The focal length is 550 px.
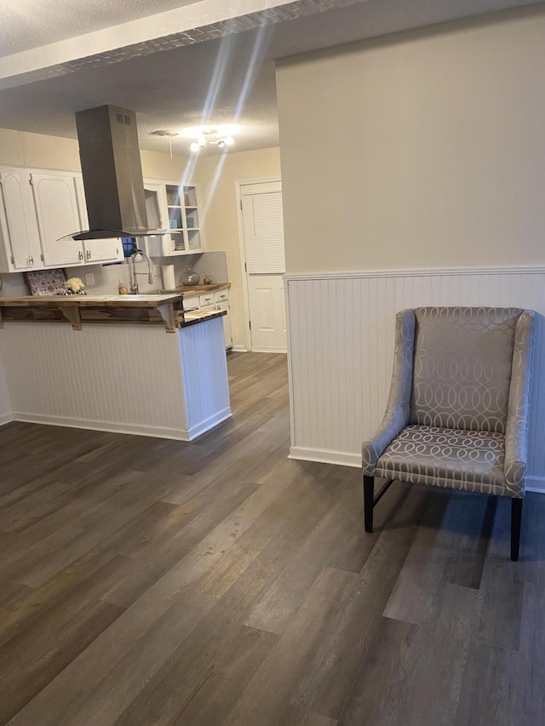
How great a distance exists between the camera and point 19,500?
10.8 ft

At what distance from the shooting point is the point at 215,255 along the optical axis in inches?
273

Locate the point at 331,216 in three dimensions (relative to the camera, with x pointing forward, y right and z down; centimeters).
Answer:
(319, 34, -85)

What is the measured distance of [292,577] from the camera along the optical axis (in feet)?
7.86

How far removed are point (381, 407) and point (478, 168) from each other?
1420 mm

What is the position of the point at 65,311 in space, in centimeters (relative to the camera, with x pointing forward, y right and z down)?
(425, -161, -40)

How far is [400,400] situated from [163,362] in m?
1.87

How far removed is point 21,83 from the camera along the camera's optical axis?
3.10 meters

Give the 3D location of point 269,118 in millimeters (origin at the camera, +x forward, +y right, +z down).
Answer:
(4590, -25, -2046)

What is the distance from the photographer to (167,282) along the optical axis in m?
6.36

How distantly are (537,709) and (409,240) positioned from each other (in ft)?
7.29

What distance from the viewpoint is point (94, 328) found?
4.23m

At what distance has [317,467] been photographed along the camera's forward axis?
348cm

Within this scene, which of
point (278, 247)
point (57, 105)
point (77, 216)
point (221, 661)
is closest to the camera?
point (221, 661)

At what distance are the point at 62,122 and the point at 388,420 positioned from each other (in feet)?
11.1

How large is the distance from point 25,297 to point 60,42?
2186 millimetres

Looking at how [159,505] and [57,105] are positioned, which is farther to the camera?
[57,105]

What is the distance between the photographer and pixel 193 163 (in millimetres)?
6656

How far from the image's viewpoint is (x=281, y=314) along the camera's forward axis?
22.0ft

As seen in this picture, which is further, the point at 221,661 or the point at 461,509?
the point at 461,509

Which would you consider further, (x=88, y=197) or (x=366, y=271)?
(x=88, y=197)

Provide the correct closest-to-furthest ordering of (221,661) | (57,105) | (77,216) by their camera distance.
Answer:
(221,661), (57,105), (77,216)

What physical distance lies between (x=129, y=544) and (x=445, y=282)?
7.08 feet
